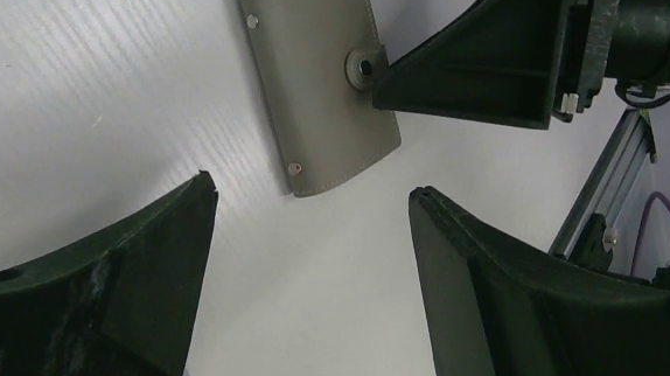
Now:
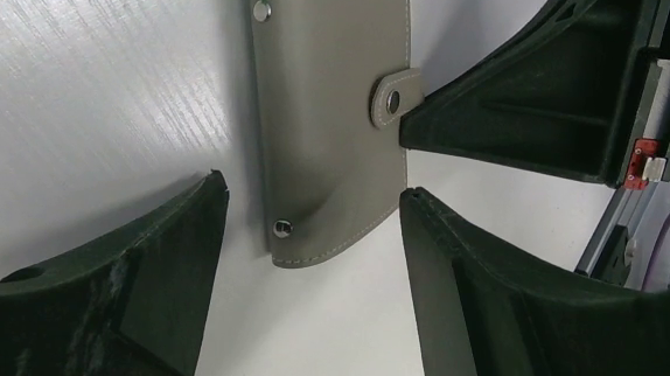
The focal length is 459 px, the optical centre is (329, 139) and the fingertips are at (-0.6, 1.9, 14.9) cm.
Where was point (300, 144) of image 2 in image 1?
[297, 109]
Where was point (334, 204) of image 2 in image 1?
[332, 148]
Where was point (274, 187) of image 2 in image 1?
[285, 140]
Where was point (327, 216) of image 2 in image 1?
[328, 156]
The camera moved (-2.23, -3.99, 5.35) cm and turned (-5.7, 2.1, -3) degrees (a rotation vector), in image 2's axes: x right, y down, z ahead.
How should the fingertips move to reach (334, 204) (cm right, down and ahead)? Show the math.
Match in image 1: (332, 148)
Lens distortion: small
Corrected for the turn = (332, 148) rotated by (5.7, -2.1, 3) degrees = (316, 102)
Shift in y = 102 - 204 = -102 px
Pixels from centre = 102 - 139 = -37 px
Depth = (focal length × move down - pixels from centre × move ahead) / shift = (459 × (-3.99) - (-37) × 5.35) / (-102) = (-1831.41 - (-197.95)) / (-102) = -1633.46 / (-102) = 16.0 cm
Right of the camera = (x - centre x) × depth / focal length = (334 - 329) × 16.0 / 459 = 0.2 cm
Down from the camera = (y - centre y) × depth / focal length = (204 - 139) × 16.0 / 459 = 2.3 cm
From the fingertips = (right, down, depth) - fingertips = (0.2, 2.3, 16.0) - (-0.6, 1.9, 14.9) = (0.8, 0.4, 1.1) cm
Would closing now pinch that exact spot? maybe
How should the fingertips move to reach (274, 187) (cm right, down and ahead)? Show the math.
Match in image 1: (285, 140)
Lens distortion: small
Corrected for the turn = (285, 140) rotated by (5.7, -2.1, 3) degrees = (269, 91)
Shift in y = 91 - 187 = -96 px
Pixels from centre = 91 - 139 = -48 px
Depth = (focal length × move down - pixels from centre × move ahead) / shift = (459 × (-3.99) - (-48) × 5.35) / (-96) = (-1831.41 - (-256.8)) / (-96) = -1574.61 / (-96) = 16.4 cm
Right of the camera = (x - centre x) × depth / focal length = (274 - 329) × 16.4 / 459 = -2.0 cm
Down from the camera = (y - centre y) × depth / focal length = (187 - 139) × 16.4 / 459 = 1.7 cm
From the fingertips = (right, down, depth) - fingertips = (-2.0, 1.7, 16.4) - (-0.6, 1.9, 14.9) = (-1.4, -0.2, 1.5) cm
Would closing now pinch that exact spot? maybe
